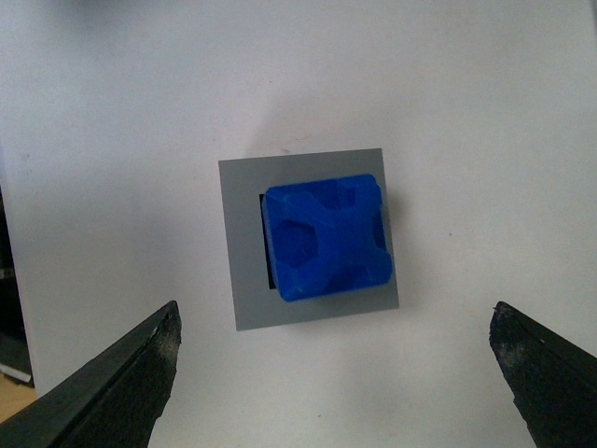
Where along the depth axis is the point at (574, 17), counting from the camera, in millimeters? 330
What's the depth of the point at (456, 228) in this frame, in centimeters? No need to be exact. 30
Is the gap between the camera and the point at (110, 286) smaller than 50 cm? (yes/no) Yes.
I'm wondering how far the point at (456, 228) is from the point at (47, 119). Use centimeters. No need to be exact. 32
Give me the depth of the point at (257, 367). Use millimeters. 270
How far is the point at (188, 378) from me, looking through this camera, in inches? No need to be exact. 10
